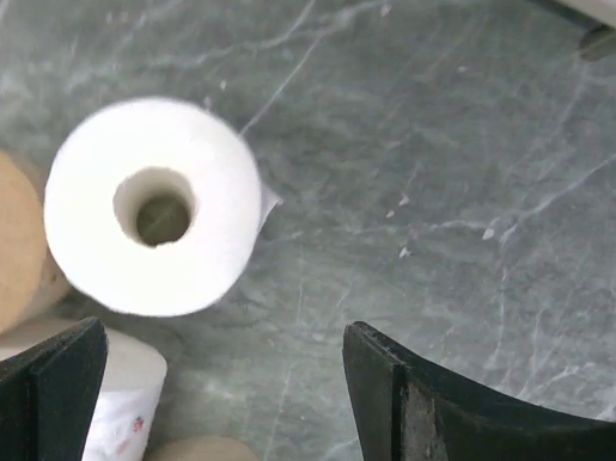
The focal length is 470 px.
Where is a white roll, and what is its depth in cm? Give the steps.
Position in the image: (146, 152)
Opposite edges: (58, 153), (248, 261)
Size in pixels = √((248 - 58)² + (261 - 153)²) = 219 px
Physical size ≈ 10.6 cm
Depth = focal length × physical size / size in pixels = 470 × 10.6 / 219 = 22.7 cm
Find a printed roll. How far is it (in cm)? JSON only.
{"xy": [135, 369], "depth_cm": 27.1}
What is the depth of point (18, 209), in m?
0.23
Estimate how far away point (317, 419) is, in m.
0.37
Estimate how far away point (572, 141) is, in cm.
38.7
